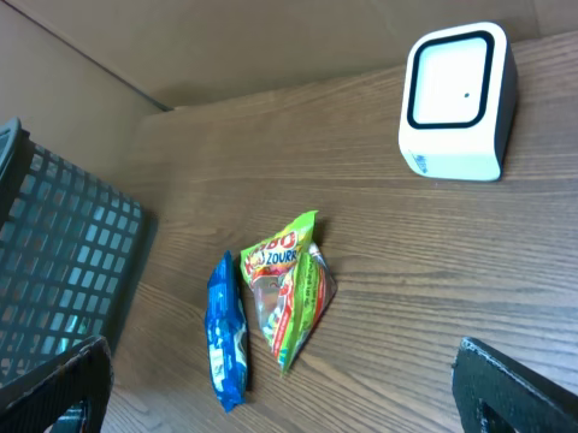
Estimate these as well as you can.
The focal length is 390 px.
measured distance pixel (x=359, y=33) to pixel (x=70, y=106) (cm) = 75.2
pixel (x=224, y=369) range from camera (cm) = 45.4
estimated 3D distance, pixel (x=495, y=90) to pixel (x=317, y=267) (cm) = 23.5
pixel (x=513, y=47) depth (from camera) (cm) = 41.1
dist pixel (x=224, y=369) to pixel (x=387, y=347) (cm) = 19.2
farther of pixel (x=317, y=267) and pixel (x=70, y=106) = pixel (x=70, y=106)
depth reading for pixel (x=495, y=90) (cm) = 32.7
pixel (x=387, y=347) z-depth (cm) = 38.1
